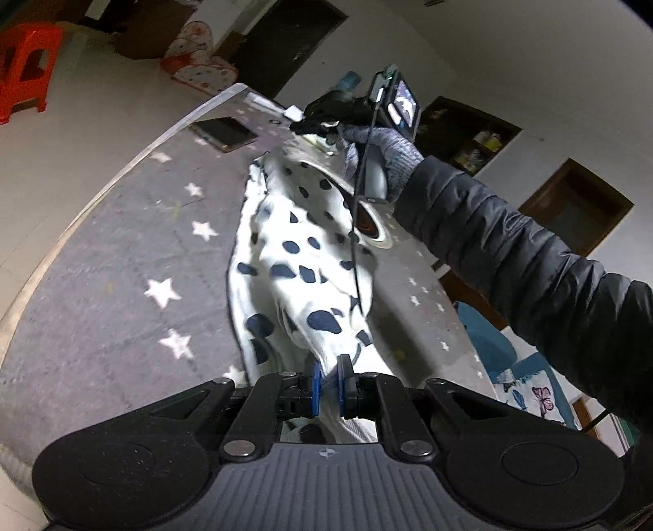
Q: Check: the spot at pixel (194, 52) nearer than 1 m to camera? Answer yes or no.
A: No
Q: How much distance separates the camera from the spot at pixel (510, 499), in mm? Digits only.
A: 38
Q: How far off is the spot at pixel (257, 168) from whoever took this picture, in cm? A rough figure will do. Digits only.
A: 41
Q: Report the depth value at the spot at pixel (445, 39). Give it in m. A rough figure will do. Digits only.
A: 3.17
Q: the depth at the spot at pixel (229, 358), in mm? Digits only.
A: 193
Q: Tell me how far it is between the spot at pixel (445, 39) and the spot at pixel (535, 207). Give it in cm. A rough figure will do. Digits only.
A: 318
